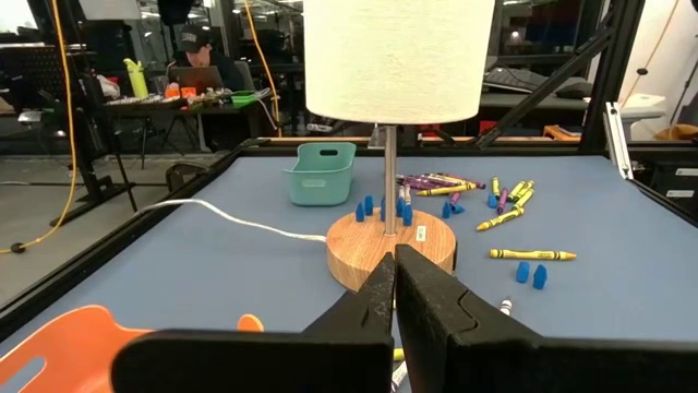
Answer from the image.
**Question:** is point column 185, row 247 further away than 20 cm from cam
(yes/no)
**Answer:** yes

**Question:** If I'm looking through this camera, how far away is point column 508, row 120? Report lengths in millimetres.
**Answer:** approx. 738 mm

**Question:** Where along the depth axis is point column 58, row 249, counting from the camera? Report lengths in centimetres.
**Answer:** approx. 202.3 cm

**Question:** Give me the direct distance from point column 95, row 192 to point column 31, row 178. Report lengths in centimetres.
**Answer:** approx. 106.4 cm

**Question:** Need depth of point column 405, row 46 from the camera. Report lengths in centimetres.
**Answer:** approx. 24.4 cm

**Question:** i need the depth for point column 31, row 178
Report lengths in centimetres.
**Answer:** approx. 308.0 cm

